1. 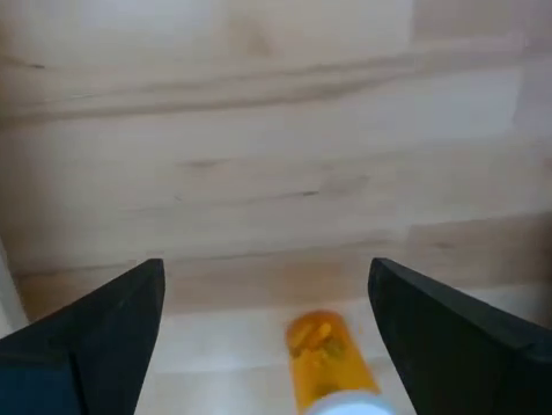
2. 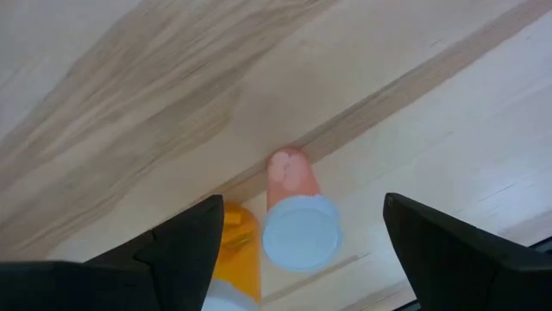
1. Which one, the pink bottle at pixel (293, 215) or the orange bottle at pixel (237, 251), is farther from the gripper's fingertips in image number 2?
orange bottle
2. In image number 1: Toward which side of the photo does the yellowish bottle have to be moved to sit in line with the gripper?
left
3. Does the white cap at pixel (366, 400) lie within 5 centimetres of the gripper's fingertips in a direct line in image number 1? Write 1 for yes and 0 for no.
0
